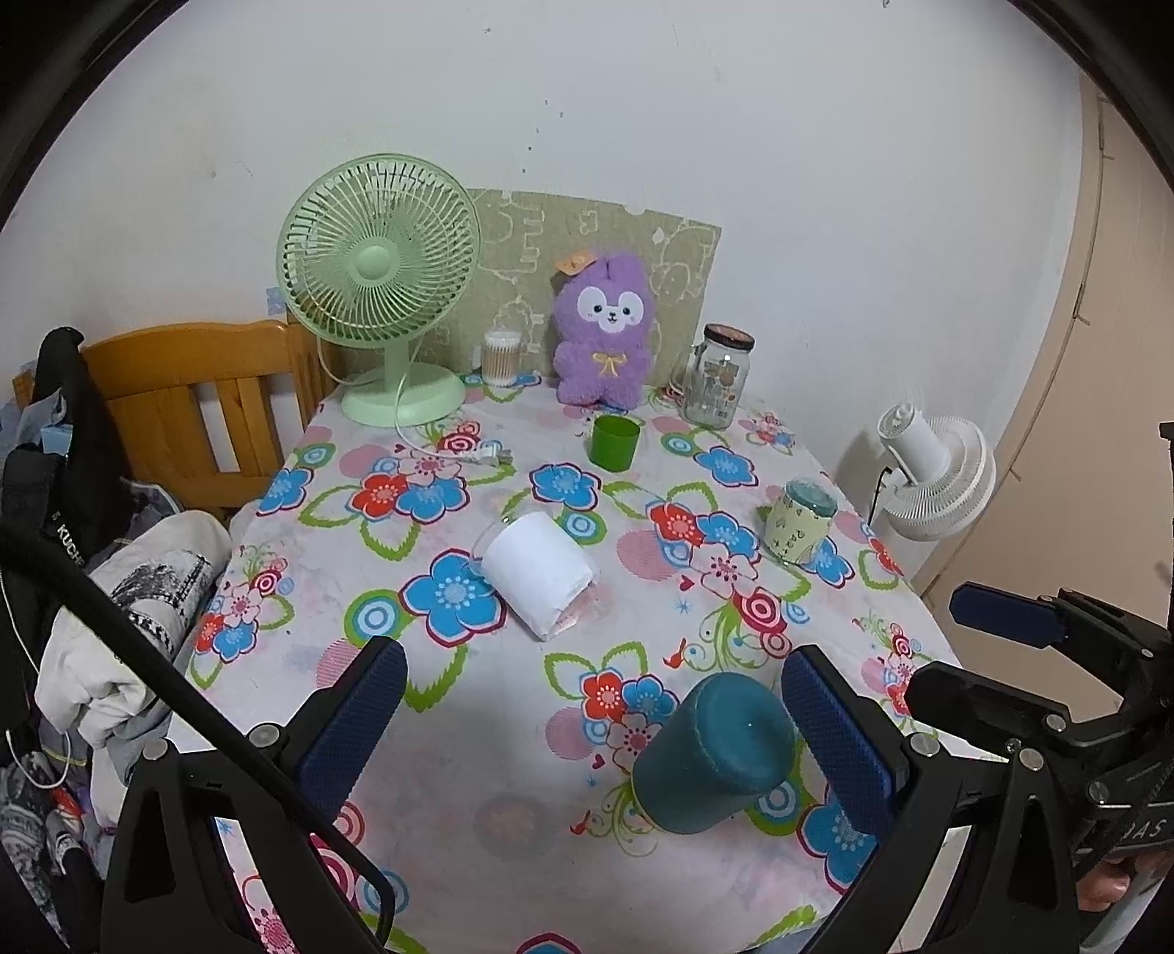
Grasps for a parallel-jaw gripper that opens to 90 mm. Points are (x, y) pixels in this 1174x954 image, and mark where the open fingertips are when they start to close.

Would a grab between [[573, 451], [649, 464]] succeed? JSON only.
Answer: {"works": true}

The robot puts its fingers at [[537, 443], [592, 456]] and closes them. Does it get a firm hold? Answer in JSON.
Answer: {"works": false, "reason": "finger_hits_object"}

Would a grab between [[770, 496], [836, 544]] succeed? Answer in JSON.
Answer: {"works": true}

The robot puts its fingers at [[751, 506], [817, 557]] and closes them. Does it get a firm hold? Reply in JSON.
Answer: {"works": false, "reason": "slips"}

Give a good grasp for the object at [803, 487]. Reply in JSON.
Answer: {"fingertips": [[767, 499], [836, 539]]}

